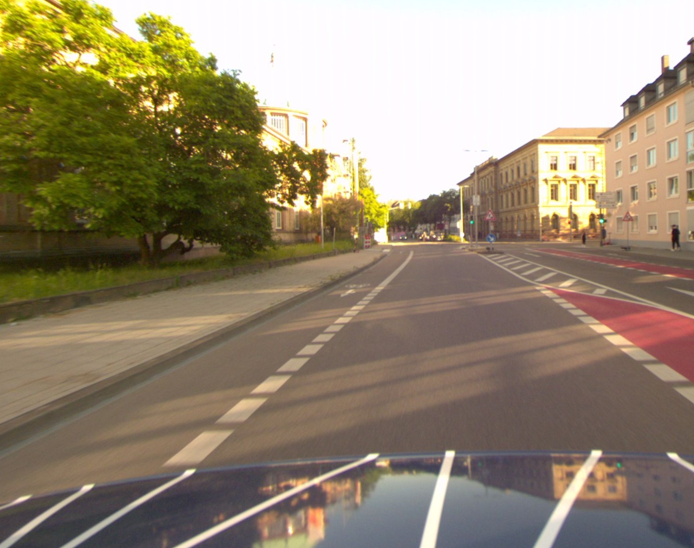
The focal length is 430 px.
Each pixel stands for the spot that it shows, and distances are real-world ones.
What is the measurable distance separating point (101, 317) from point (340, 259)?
17.6m

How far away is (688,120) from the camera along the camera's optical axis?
24.1 metres

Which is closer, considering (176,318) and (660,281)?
(176,318)

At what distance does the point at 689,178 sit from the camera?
24490 mm

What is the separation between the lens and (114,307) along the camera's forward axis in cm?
1104

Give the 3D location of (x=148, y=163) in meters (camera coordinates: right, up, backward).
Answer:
(-4.85, 2.92, -12.51)

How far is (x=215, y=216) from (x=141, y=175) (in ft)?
15.7

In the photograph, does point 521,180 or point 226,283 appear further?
point 521,180

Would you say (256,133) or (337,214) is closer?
(256,133)

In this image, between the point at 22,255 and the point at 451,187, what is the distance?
66172 millimetres

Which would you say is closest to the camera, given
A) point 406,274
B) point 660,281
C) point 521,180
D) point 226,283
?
point 660,281

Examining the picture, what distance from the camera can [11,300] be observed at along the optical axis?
10.2 meters

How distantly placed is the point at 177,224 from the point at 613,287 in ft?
44.9

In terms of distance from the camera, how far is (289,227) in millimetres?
40322

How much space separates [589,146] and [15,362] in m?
72.2

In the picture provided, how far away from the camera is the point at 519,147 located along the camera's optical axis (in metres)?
69.6

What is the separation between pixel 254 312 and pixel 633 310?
780 centimetres

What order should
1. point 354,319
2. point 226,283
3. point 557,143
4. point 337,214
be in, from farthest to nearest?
point 557,143, point 337,214, point 226,283, point 354,319

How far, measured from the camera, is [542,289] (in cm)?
1070

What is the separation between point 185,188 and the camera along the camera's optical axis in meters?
13.1

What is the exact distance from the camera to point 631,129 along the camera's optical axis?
32525 mm

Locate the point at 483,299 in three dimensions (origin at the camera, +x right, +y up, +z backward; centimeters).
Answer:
(332, -62, -997)

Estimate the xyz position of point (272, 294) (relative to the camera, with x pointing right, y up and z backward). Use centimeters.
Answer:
(-178, -51, -1252)
